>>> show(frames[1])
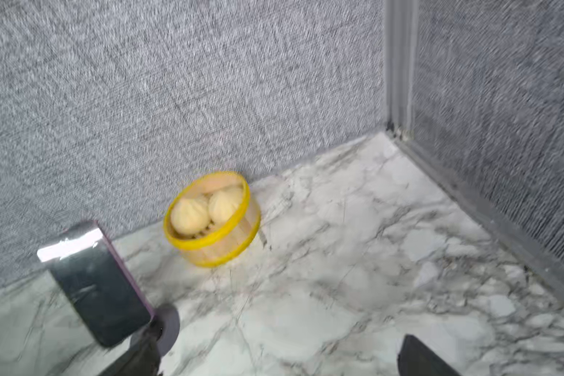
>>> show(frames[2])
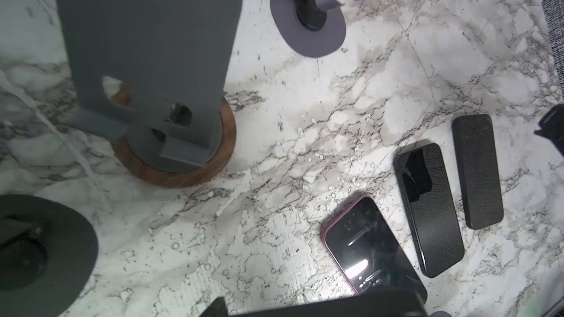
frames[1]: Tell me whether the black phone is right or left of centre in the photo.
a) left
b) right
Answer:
a)
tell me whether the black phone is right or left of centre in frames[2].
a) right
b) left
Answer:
a)
